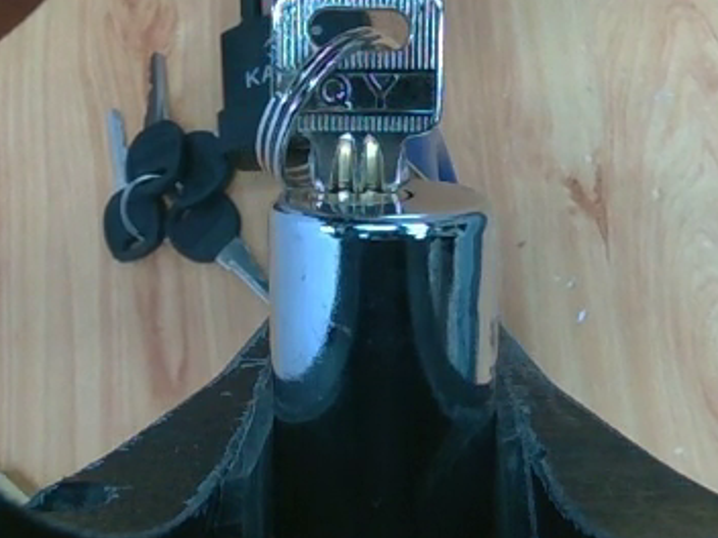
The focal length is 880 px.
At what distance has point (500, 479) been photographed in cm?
9.8

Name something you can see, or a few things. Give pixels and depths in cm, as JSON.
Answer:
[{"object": "key", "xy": [357, 72], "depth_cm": 9.0}, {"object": "lock", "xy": [384, 286], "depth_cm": 8.8}]

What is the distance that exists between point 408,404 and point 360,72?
3.5 cm

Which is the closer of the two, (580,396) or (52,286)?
(580,396)

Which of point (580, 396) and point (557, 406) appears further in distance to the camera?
point (580, 396)

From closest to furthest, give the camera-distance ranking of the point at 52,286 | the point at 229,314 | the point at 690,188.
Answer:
1. the point at 690,188
2. the point at 229,314
3. the point at 52,286

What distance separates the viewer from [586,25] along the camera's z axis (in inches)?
11.22

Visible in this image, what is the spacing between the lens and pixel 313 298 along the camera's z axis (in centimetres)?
9.1

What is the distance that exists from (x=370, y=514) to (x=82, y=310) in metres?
0.270

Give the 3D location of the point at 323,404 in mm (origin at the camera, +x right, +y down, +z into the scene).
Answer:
(-4, 14, 94)

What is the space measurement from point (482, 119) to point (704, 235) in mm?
81

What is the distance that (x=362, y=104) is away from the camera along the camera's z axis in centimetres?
9.1

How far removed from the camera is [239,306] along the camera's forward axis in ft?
1.044

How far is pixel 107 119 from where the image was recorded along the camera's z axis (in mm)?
352

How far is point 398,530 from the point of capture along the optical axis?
3.79 inches

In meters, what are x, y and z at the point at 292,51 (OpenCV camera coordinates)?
(-0.007, -0.022, 0.090)

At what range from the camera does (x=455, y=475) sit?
0.096 metres

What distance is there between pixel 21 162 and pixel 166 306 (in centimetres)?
9.6
